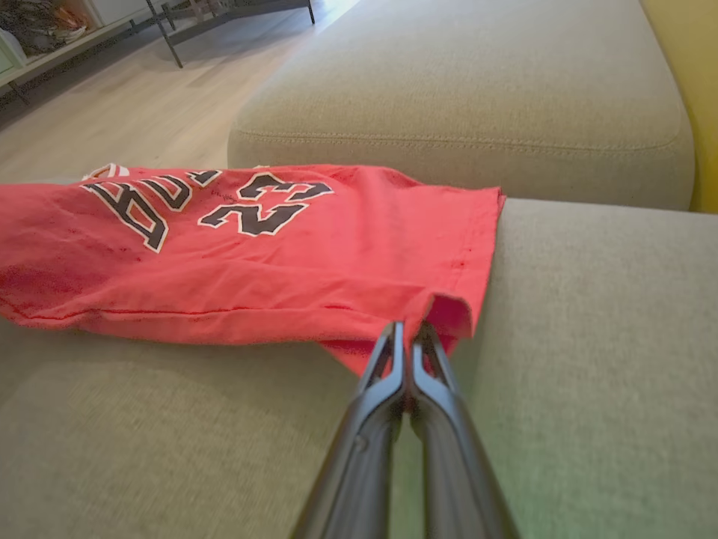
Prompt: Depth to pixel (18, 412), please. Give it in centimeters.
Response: Approximately 18.5cm.

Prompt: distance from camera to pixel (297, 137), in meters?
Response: It's roughly 0.457m from the lens.

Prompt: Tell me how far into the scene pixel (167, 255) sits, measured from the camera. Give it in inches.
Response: The depth is 9.3in.

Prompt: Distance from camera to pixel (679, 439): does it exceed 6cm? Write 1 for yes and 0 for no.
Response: 1

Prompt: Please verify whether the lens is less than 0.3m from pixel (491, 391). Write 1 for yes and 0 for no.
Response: 1

